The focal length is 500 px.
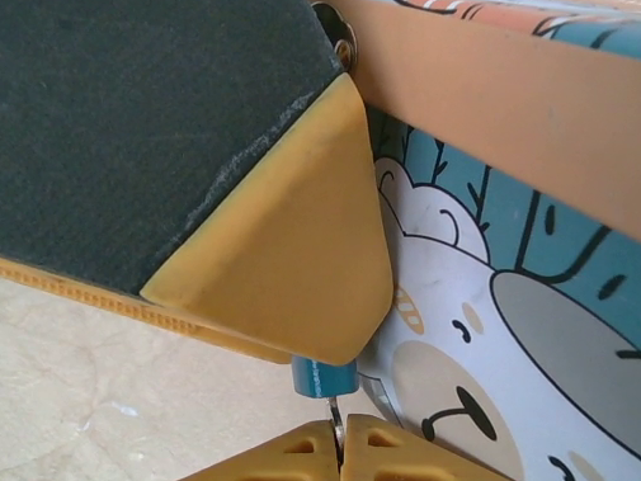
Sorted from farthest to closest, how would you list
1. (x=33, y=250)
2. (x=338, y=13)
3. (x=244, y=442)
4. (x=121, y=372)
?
(x=121, y=372) → (x=244, y=442) → (x=338, y=13) → (x=33, y=250)

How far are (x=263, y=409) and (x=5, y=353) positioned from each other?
5.60 inches

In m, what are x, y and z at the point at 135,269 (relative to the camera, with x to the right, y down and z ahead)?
(-0.019, 0.003, 0.052)

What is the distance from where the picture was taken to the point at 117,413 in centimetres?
21.5

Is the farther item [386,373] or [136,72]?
[386,373]

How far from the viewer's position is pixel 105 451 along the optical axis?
0.682 ft

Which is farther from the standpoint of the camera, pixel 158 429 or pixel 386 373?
pixel 158 429

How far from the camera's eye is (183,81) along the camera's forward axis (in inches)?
2.16

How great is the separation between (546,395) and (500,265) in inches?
0.68

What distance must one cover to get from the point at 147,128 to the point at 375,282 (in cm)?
3.9

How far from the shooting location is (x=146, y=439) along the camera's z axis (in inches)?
8.09

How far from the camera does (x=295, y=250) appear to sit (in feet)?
0.201

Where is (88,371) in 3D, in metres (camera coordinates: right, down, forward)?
(-0.106, 0.060, 0.230)

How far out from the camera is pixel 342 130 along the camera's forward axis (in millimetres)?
61

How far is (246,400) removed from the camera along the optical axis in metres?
0.202

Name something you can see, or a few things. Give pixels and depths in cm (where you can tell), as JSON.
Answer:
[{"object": "tiny blue-teal padlock", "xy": [324, 377], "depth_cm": 8.0}, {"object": "key", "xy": [339, 415]}]

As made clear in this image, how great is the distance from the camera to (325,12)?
0.249 ft

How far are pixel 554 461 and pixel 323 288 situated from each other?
0.121ft
